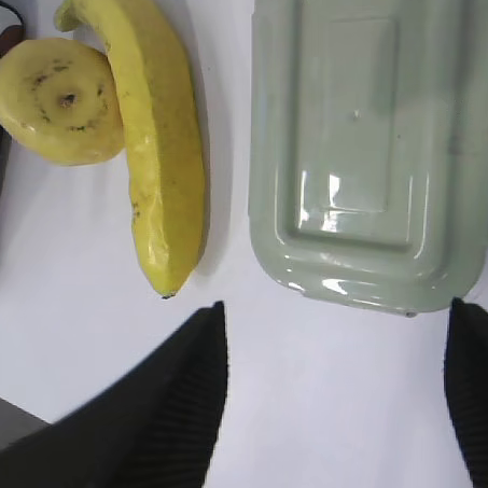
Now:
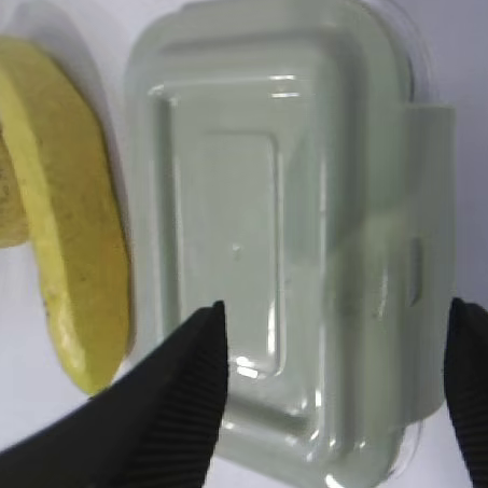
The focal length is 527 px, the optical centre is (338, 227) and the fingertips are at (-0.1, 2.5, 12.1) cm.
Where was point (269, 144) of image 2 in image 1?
[391, 24]
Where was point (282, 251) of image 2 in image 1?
[397, 111]
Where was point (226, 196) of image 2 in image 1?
[352, 71]
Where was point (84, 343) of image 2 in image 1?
[169, 240]
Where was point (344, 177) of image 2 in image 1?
[457, 45]
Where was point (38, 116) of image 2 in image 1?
[144, 38]
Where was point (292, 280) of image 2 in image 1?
[403, 134]
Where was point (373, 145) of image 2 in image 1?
[482, 22]
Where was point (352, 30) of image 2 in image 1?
out of view
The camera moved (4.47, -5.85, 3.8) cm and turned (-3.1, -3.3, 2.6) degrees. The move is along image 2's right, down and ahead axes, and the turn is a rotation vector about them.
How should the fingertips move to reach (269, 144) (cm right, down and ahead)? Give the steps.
Same point in image 1: (391, 24)
Lens distortion: small
Without the rotation = (391, 24) rotated by (3.1, 3.3, -2.6) degrees = (413, -14)
Parallax in y = -14 - 144 = -158 px
Pixels from centre = -14 - 227 = -241 px
Depth = (focal length * move down - pixels from centre * move ahead) / parallax = (527 * (-5.85) - (-241) * 3.8) / (-158) = (-3082.95 - (-915.8)) / (-158) = -2167.15 / (-158) = 13.7 cm
Right of the camera = (x - centre x) * depth / focal length = (269 - 338) * 13.7 / 527 = -1.8 cm
Down from the camera = (y - centre y) * depth / focal length = (144 - 227) * 13.7 / 527 = -2.2 cm
Offset = (right, down, depth) - fingertips = (-1.8, -2.2, 13.7) - (-0.1, 2.5, 12.1) = (-1.7, -4.7, 1.6) cm
Between the fingers? no
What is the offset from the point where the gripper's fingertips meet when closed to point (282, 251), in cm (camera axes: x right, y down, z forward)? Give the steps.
Same point in image 1: (397, 111)
Lens distortion: small
Without the rotation = (397, 111) rotated by (3.1, 3.3, -2.6) degrees = (423, 76)
Parallax in y = 76 - 251 = -175 px
Pixels from centre = 76 - 227 = -151 px
Depth = (focal length * move down - pixels from centre * move ahead) / parallax = (527 * (-5.85) - (-151) * 3.8) / (-175) = (-3082.95 - (-573.8)) / (-175) = -2509.15 / (-175) = 14.3 cm
Right of the camera = (x - centre x) * depth / focal length = (282 - 338) * 14.3 / 527 = -1.5 cm
Down from the camera = (y - centre y) * depth / focal length = (251 - 227) * 14.3 / 527 = 0.7 cm
Offset = (right, down, depth) - fingertips = (-1.5, 0.7, 14.3) - (-0.1, 2.5, 12.1) = (-1.4, -1.8, 2.2) cm
Between the fingers? no
